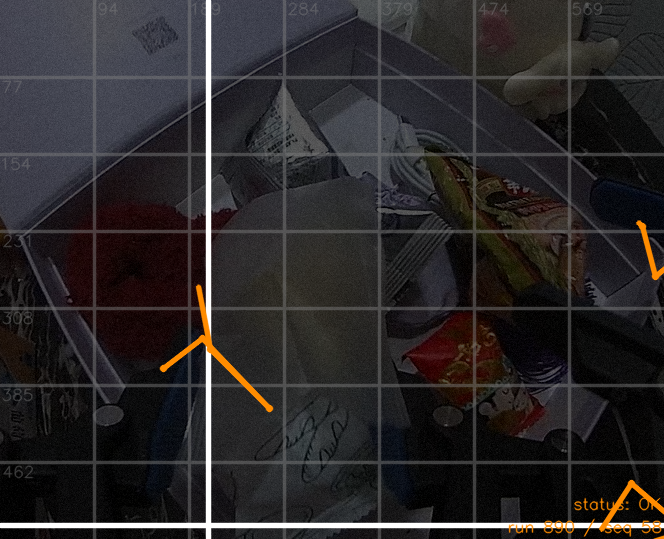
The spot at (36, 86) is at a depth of 14.4 cm.
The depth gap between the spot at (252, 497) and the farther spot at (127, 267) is 4.3 cm.
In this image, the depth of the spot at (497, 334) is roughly 18.0 cm.
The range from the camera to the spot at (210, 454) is 10.4 cm.
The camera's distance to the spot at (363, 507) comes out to 11.3 cm.
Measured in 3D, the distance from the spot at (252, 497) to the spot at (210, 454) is 1.8 cm.
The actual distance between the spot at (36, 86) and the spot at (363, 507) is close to 22.1 cm.
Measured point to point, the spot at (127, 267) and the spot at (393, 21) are 24.8 cm apart.
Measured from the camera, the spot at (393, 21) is 26.0 cm away.
